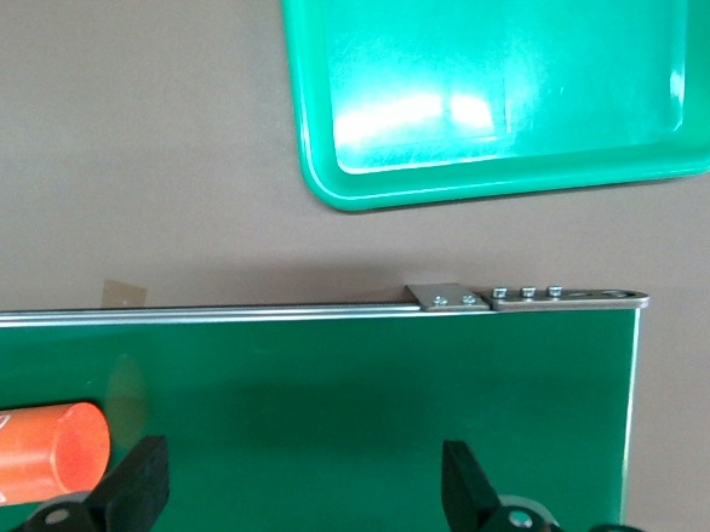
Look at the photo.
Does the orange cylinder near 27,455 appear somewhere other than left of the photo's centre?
no

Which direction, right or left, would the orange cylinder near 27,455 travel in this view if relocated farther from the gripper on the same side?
left

